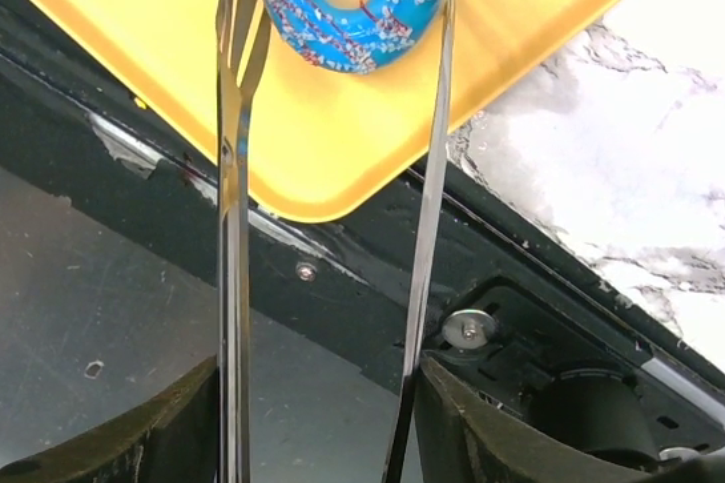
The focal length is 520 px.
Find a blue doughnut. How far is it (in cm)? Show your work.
Location: (351, 17)
Endpoints: (274, 25), (429, 25)
Apparent size = 429 − 274 = 155 px
Physical size ≈ 5.3 cm
Distance from the camera = focal length × physical size / apparent size = 520 × 5.3 / 155 = 17.8 cm
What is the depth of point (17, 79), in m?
0.245
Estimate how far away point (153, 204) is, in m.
0.280
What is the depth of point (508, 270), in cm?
27.8
